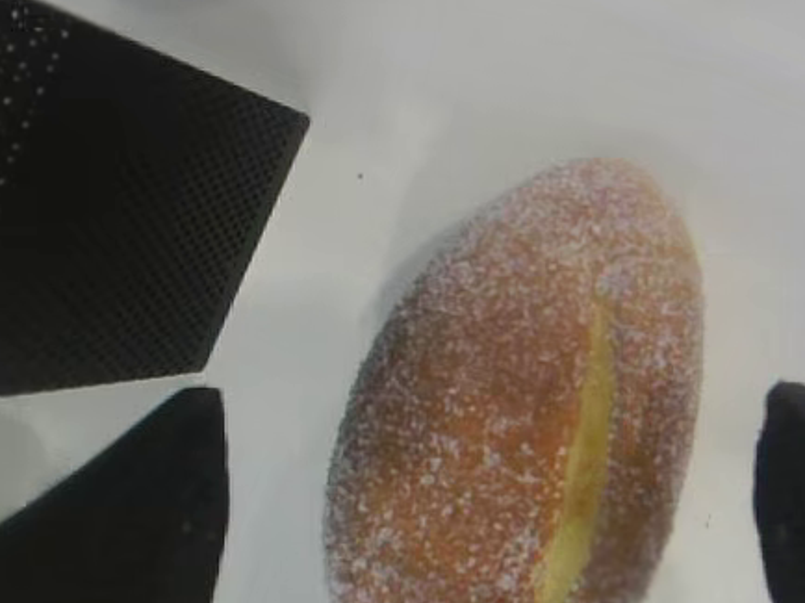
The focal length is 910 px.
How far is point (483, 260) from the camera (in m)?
0.158
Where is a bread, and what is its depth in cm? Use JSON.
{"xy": [516, 423], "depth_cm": 14.7}
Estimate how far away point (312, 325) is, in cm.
22.6
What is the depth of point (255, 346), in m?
0.230
